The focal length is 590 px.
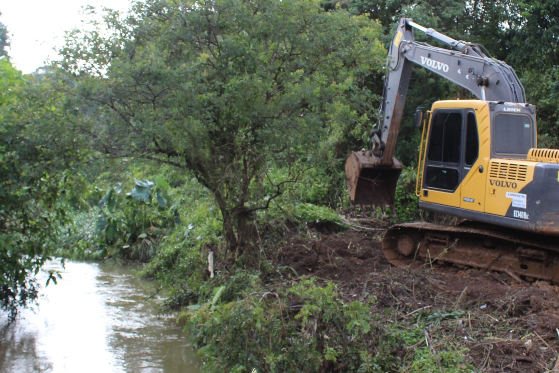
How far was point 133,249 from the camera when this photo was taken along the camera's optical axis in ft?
41.7

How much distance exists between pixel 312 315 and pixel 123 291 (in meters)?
5.44

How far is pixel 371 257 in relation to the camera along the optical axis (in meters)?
9.58

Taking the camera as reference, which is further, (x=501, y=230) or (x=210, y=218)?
(x=210, y=218)

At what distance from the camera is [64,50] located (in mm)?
7273

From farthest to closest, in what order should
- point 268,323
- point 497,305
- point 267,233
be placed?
1. point 267,233
2. point 497,305
3. point 268,323

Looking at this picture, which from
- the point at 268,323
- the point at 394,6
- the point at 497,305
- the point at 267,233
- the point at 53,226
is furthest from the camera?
the point at 394,6

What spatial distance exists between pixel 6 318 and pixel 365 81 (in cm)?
1081

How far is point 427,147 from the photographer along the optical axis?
29.3 feet

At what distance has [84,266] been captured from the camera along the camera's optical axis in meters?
12.2

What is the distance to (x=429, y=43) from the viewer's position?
51.2 ft

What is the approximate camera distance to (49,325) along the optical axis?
8199 mm

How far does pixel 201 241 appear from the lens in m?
9.44

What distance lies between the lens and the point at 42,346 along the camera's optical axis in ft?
24.2

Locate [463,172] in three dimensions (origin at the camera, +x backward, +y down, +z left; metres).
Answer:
(-8.25, -0.20, -2.58)

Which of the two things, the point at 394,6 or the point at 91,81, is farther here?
the point at 394,6

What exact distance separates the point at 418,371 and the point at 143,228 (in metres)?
9.16

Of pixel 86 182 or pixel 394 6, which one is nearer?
pixel 86 182

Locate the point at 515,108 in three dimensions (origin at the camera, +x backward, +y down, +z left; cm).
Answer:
(-785, -105, -318)

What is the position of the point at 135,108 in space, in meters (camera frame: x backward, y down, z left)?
(-7.03, -0.92, 1.70)

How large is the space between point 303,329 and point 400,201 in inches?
310

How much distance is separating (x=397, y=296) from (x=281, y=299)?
1.59 metres

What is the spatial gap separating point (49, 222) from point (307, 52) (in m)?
4.05
